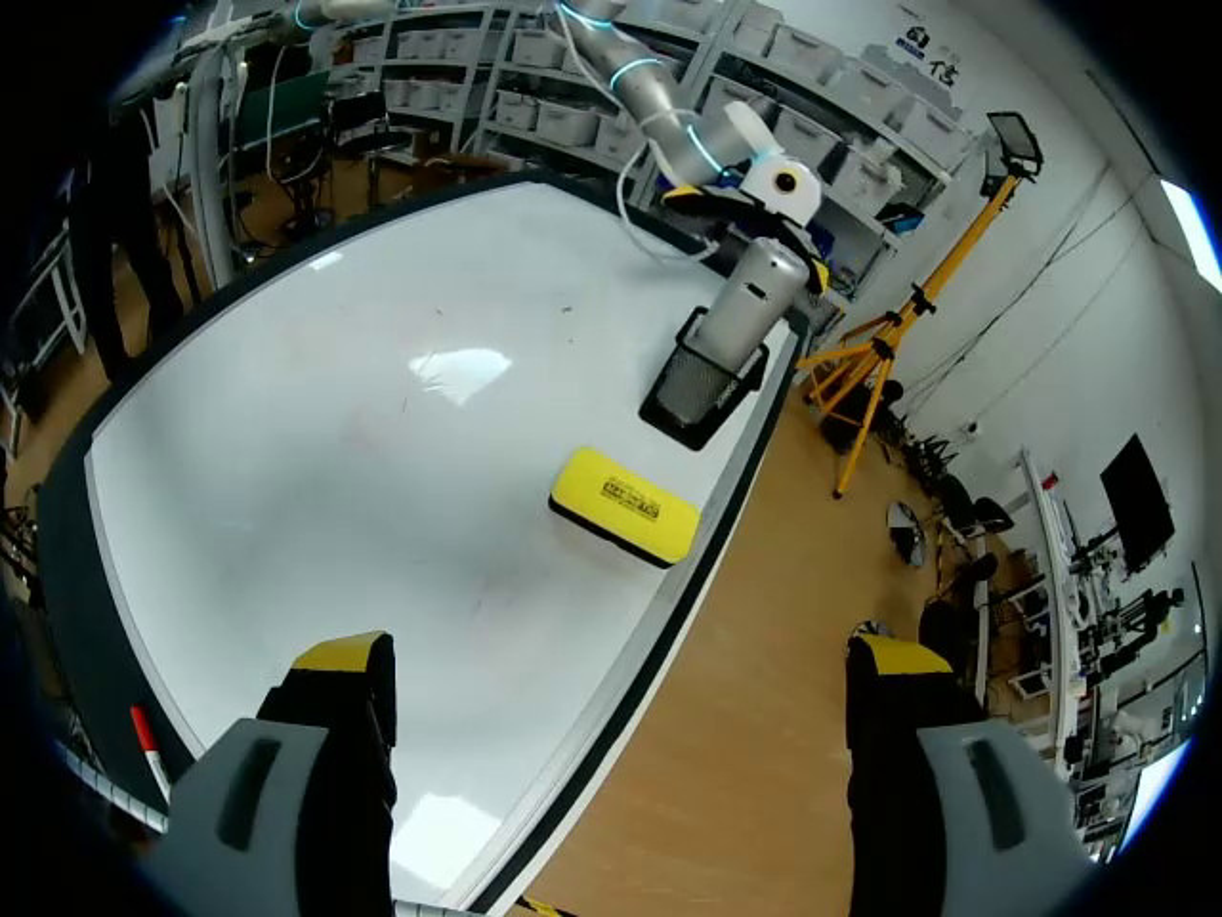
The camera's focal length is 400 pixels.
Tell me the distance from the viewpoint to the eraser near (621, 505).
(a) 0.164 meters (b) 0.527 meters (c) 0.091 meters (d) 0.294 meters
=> (d) 0.294 meters
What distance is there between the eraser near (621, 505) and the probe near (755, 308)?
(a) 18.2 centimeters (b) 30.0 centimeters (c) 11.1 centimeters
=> (a) 18.2 centimeters
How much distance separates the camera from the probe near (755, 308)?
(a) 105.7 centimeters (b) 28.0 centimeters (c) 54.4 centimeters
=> (b) 28.0 centimeters
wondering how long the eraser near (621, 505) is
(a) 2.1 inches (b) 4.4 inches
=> (b) 4.4 inches
